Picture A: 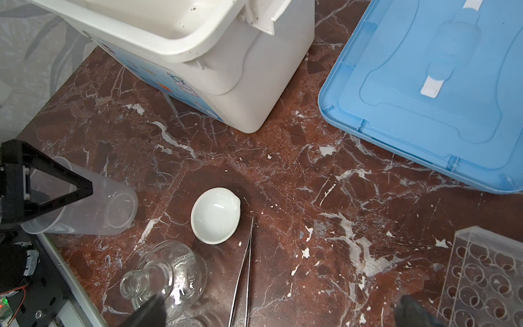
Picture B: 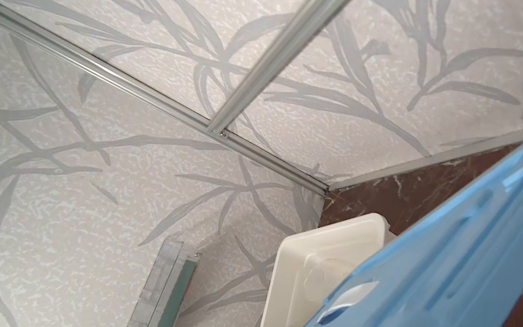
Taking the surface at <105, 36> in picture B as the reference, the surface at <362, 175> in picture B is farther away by 138 mm.
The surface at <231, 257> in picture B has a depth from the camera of 865 mm.
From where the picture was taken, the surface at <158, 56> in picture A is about 186 mm away.
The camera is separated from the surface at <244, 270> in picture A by 275 mm.
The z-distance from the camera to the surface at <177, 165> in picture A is 360 mm.
